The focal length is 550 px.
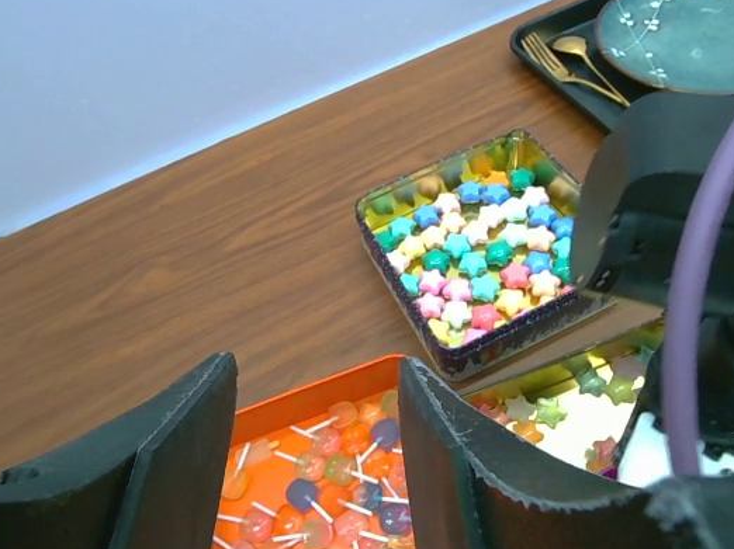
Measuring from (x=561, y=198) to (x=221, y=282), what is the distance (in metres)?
0.319

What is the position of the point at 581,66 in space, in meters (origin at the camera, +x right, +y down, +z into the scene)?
(0.233, -0.226, 0.601)

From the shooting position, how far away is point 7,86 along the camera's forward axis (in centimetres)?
51.2

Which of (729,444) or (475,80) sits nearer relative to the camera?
(729,444)

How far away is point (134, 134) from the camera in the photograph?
602 mm

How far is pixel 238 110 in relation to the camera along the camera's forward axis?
63.4 centimetres

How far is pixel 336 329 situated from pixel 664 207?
33.4 centimetres

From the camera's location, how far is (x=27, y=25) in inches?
18.99

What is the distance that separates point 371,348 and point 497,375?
10.1 centimetres

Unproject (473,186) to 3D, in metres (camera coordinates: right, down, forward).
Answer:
(0.097, -0.081, 0.509)

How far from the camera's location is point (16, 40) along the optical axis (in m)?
0.487

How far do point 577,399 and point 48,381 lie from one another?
44.9 centimetres

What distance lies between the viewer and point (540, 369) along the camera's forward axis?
386 mm

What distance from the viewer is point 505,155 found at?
516 mm

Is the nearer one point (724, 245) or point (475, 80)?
point (724, 245)

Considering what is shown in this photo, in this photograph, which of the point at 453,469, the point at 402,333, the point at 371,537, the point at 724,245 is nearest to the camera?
the point at 453,469

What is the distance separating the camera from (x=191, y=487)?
0.331 ft

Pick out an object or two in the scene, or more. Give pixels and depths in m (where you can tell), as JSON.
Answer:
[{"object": "orange tray", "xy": [310, 382]}, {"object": "tin", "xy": [366, 209], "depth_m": 0.487}]
